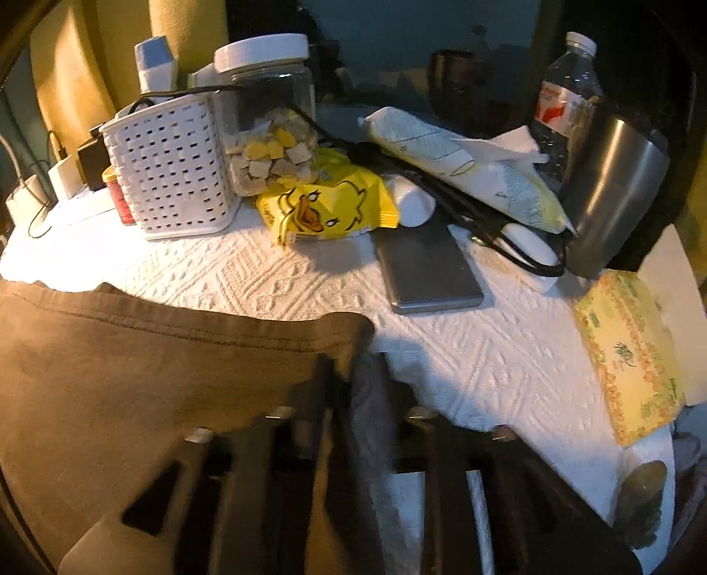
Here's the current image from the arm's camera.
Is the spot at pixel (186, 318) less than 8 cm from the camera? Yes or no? no
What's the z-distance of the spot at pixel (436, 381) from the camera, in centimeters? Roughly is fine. That's 13 cm.
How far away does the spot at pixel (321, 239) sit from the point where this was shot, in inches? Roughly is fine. It's 8 in away.
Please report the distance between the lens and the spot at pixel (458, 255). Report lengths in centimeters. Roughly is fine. It's roughly 19 cm from the lens.
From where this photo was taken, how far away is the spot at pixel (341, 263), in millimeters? Estimated at 184 mm.
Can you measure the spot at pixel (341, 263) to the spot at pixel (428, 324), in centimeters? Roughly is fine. It comes to 7 cm.
